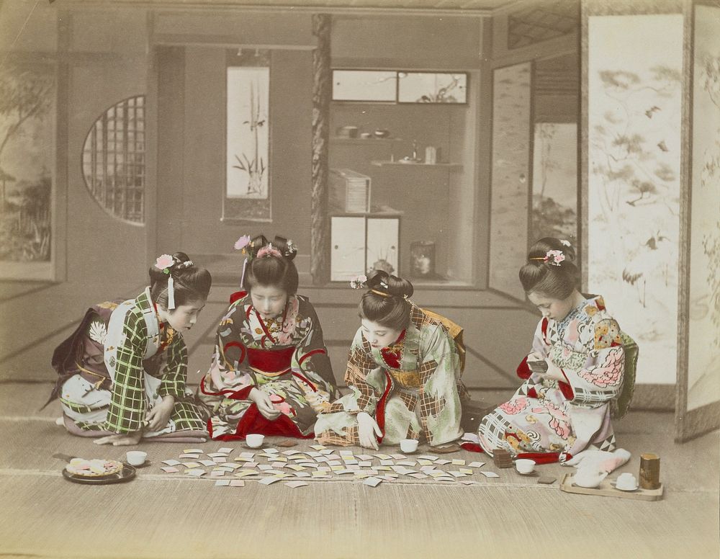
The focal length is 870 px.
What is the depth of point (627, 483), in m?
3.88
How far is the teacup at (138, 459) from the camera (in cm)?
406.2
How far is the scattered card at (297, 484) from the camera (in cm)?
392.6
